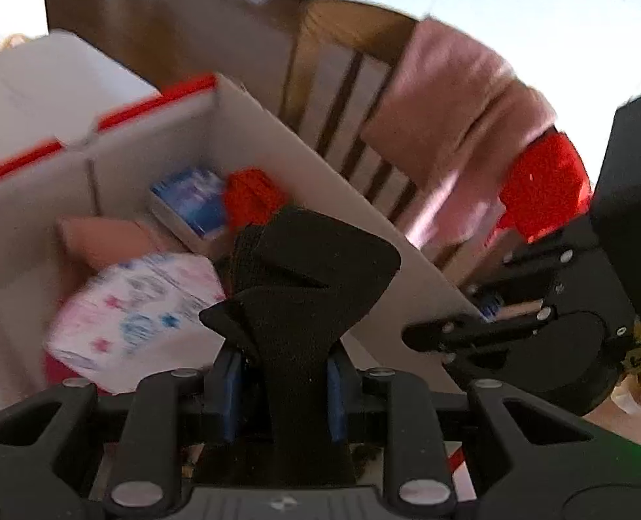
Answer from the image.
Prompt: Check whether the camera can see a black cloth. Answer in JSON.
Response: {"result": true}

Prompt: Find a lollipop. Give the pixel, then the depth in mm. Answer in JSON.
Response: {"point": null, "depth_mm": null}

Prompt: What's the straight distance from the cardboard box at (12, 249) over to the spot at pixel (522, 228) (mm)? Answer in JSON.
Response: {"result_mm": 520}

Prompt: is the spot at pixel (281, 110) closer than 400 millimetres to the camera
Answer in JSON.
Response: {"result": false}

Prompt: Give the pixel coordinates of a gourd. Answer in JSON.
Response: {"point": null}

